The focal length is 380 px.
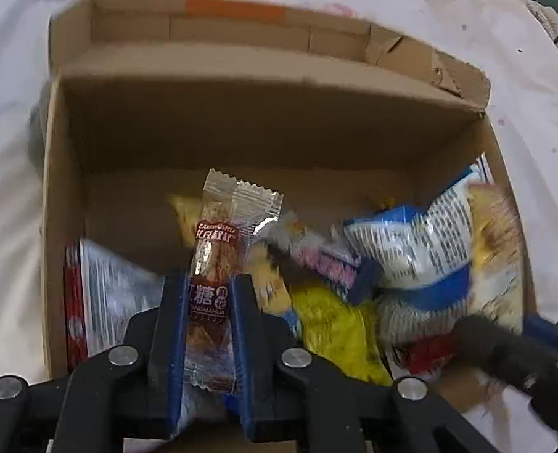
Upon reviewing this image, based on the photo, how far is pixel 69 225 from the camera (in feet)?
0.518

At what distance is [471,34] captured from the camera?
0.579 metres

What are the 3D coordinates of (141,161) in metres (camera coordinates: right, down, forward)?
(-0.088, -0.042, 0.230)

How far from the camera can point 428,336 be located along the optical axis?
220mm

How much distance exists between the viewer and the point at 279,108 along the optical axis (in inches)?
7.95

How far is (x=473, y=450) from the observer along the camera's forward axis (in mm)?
55

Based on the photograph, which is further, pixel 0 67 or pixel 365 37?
pixel 365 37

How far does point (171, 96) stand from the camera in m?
0.171

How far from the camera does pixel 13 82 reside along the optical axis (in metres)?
0.283

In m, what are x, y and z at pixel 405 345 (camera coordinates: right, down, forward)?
(0.086, 0.079, 0.236)

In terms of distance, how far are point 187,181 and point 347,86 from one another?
0.124m

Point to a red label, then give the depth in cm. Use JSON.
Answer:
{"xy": [217, 235], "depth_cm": 13.2}

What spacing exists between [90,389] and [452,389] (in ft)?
0.727

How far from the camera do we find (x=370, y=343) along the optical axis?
21.5 cm

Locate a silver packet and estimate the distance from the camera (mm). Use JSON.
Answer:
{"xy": [112, 293], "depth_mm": 150}

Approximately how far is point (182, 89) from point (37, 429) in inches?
6.11

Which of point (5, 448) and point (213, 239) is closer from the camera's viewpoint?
point (5, 448)

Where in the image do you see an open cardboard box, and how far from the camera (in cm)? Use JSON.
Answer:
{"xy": [137, 137], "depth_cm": 20.1}

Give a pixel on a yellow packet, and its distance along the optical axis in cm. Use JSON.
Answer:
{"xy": [334, 329], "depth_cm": 20.3}

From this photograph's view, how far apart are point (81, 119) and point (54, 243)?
75mm

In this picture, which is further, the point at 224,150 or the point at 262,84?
the point at 224,150
